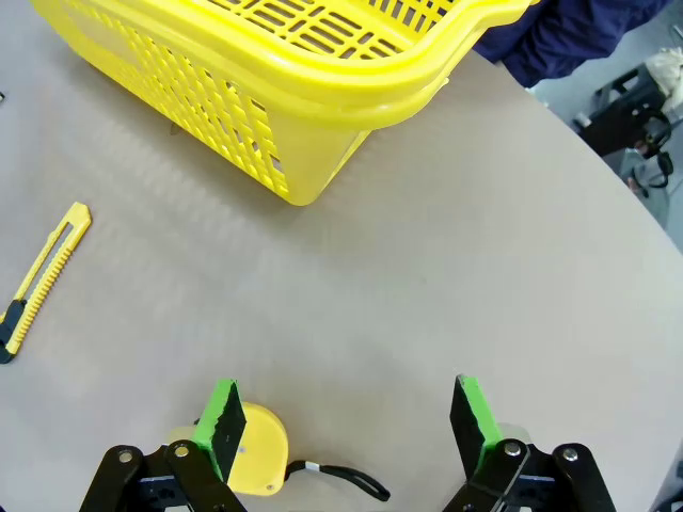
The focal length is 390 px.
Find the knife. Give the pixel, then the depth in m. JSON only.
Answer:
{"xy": [44, 280], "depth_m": 0.222}

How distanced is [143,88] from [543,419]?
1.238ft

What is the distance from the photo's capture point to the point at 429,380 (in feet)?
0.83

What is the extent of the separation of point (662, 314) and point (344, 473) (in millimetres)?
344

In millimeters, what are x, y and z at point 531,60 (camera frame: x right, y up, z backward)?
(244, 263, -406)

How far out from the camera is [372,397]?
0.25 metres

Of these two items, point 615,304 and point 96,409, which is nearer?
point 96,409

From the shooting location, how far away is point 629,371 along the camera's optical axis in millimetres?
279

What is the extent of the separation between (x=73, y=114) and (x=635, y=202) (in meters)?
0.54

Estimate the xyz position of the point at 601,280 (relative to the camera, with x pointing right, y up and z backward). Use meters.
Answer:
(0.230, -0.013, -0.290)

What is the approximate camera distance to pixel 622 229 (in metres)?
0.30

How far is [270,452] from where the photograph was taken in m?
0.21

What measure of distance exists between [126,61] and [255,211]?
0.435 ft

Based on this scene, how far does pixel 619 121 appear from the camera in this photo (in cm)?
126.6

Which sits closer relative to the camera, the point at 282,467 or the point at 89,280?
the point at 282,467

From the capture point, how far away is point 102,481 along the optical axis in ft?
0.23

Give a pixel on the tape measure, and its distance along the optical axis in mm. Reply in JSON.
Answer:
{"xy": [257, 459], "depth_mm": 210}

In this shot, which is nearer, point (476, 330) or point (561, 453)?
point (561, 453)

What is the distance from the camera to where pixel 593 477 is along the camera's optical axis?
7.0cm
